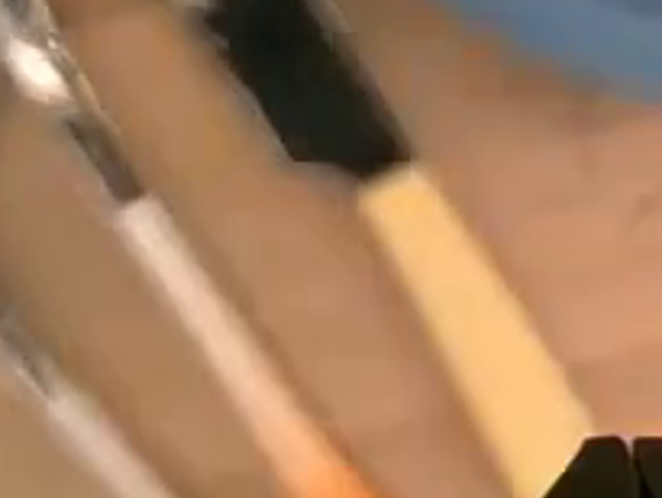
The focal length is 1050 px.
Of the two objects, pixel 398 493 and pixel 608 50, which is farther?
pixel 398 493

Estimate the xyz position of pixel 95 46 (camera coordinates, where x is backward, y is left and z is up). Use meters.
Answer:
(-0.134, 0.027, 0.024)

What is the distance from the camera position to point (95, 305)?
0.14 meters

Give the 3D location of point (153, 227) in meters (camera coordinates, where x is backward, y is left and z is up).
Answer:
(-0.141, 0.022, 0.003)

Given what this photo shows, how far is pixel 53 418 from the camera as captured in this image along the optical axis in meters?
0.15

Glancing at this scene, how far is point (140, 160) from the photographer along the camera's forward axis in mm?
138

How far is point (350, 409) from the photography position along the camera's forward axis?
15.4 centimetres

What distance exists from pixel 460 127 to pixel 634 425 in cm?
6.0

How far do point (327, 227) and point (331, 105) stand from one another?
17 mm

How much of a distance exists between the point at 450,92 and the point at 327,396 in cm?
4.7

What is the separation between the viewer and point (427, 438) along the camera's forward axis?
15.9 cm

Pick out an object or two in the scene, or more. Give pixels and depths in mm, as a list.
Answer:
- cream handle (466, 347): 152 mm

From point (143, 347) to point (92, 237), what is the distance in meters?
0.02

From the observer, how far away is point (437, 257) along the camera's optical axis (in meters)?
0.15

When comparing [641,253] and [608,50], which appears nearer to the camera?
[608,50]

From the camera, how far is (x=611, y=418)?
0.543 ft

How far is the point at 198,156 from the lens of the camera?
14.0 centimetres
